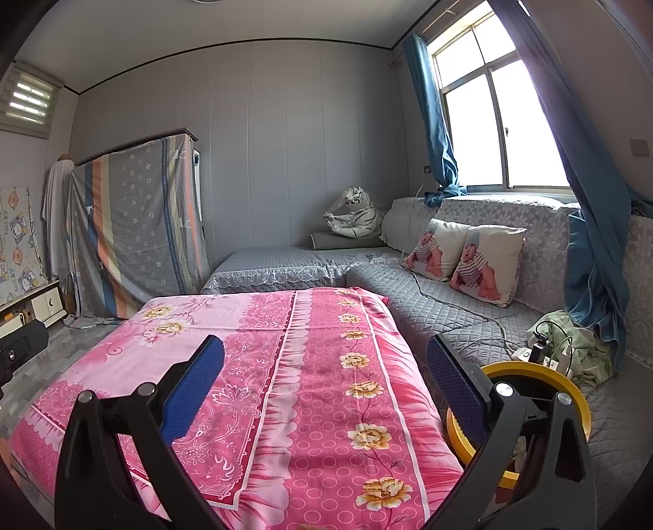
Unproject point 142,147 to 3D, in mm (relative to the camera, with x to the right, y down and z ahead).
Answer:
(-1648, -1054, 1606)

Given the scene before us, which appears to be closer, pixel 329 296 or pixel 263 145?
pixel 329 296

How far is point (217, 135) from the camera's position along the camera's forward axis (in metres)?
2.198

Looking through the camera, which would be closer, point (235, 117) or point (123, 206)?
point (123, 206)

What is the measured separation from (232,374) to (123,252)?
7.266 feet

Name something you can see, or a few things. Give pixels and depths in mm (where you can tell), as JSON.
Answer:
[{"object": "green cloth", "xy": [588, 351]}, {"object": "grey quilted corner sofa", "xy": [449, 318], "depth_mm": 807}, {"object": "toy tiger", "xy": [355, 219], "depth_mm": 2402}, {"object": "round yellow-rimmed bin", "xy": [571, 387]}]

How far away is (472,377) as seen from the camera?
73mm

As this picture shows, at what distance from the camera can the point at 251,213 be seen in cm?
245.3

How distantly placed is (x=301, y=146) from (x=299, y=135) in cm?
12.8

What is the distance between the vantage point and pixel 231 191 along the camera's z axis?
7.752ft

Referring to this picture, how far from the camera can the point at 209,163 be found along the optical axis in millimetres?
2247

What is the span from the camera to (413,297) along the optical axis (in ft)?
3.379

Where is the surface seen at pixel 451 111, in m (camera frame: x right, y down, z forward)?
(1.209, -1.495, 1.874)

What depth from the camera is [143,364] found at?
0.376m

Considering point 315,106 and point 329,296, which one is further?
point 315,106

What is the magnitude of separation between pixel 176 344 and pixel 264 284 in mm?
1148

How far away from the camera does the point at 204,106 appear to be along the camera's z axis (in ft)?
6.827

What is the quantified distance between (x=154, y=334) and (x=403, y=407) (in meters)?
0.565
